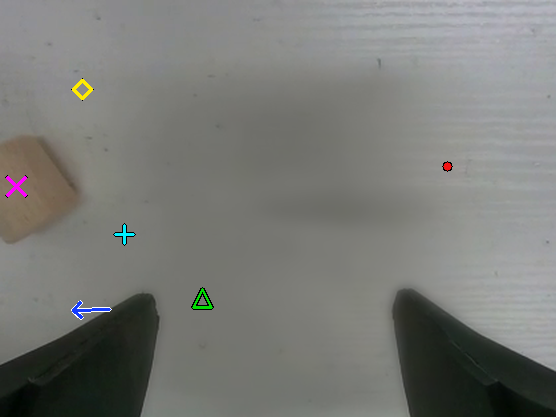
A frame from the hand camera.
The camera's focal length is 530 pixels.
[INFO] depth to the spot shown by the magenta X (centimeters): 18
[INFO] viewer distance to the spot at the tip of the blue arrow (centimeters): 22
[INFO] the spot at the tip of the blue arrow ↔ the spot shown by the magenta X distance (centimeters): 7
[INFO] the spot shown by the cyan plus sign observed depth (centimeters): 21
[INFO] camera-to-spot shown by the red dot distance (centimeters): 18
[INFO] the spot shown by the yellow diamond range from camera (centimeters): 19
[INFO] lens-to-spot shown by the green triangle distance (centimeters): 21
